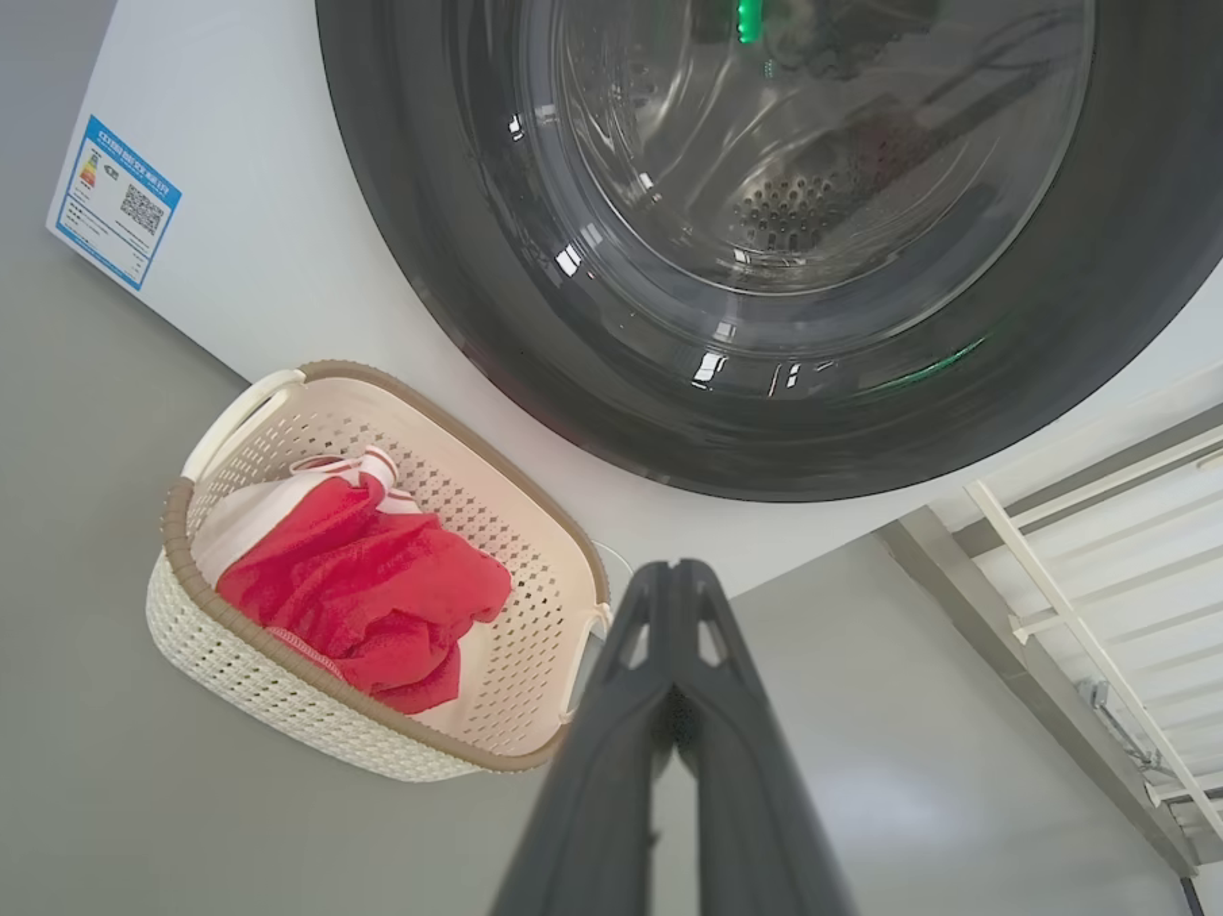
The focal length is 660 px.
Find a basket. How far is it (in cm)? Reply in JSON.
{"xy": [331, 407], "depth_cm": 47.9}
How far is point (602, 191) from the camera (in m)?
0.428
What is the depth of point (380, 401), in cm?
49.8
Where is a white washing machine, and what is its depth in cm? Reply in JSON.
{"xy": [770, 247], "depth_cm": 43.6}
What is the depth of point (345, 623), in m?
0.405
